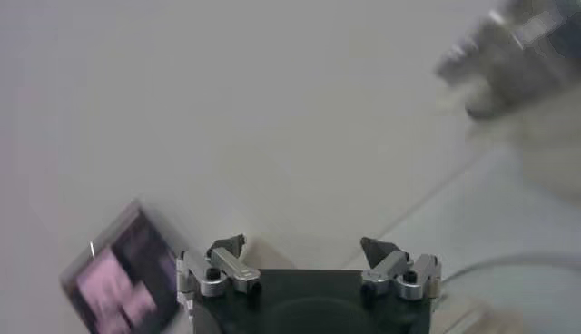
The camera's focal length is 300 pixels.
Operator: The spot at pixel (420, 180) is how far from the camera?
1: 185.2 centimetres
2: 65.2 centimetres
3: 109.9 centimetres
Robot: 2: 65.2 centimetres
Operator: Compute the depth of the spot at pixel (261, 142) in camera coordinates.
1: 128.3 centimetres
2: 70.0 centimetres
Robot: 2: 70.0 centimetres
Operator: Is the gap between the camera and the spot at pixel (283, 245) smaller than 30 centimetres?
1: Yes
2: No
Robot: 2: No
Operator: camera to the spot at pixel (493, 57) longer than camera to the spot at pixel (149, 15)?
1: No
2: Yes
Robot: 1: No
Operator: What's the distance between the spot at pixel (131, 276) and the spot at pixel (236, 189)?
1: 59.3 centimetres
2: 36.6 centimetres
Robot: 2: 36.6 centimetres
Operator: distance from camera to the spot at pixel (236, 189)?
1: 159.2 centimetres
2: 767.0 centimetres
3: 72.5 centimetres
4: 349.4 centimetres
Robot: 3: 72.5 centimetres
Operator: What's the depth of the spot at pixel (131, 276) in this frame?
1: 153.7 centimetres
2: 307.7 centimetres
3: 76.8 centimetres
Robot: 3: 76.8 centimetres
